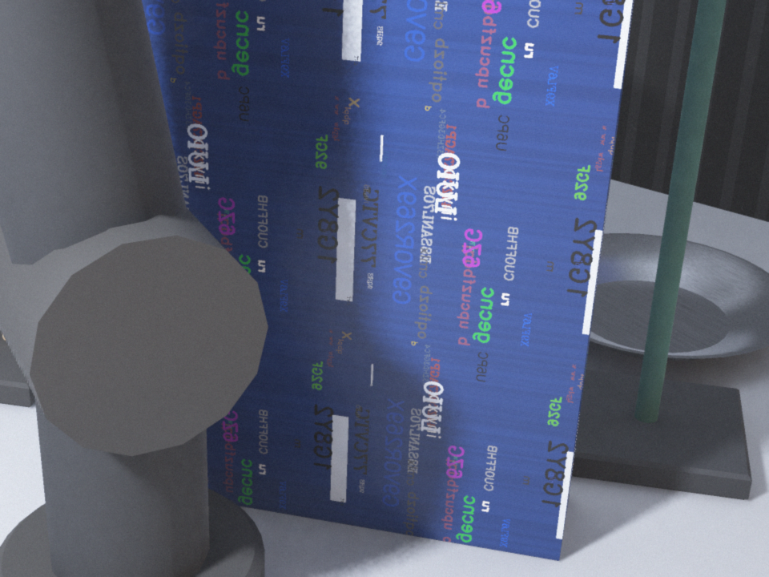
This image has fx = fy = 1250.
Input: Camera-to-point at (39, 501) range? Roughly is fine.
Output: 0.60 m.
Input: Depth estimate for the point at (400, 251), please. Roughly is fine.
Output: 0.52 m.
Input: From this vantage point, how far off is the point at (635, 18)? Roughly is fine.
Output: 1.14 m.
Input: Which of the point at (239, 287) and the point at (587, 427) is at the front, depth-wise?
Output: The point at (239, 287).
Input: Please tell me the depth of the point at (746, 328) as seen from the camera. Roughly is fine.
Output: 0.77 m.
